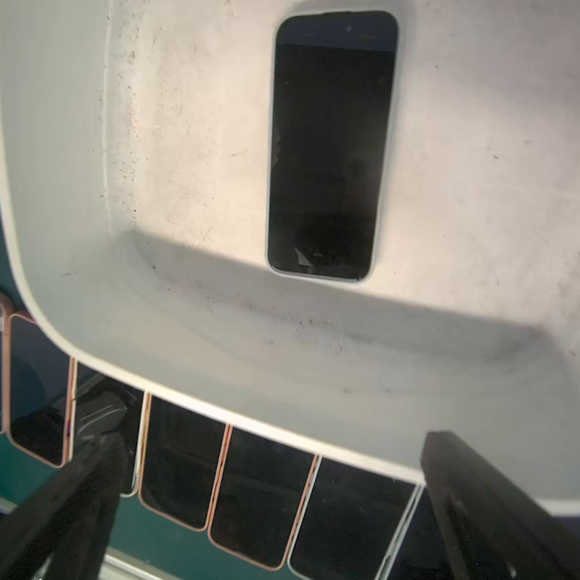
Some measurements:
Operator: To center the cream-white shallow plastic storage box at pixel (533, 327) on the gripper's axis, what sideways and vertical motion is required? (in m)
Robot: right 0.160 / down 0.026
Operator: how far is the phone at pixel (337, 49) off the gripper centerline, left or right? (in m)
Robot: right 0.035
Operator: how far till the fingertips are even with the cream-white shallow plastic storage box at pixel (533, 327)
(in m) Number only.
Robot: 0.107
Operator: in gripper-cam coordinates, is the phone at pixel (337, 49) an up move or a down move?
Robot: up
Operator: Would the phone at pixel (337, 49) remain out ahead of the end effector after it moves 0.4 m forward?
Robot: Nope.
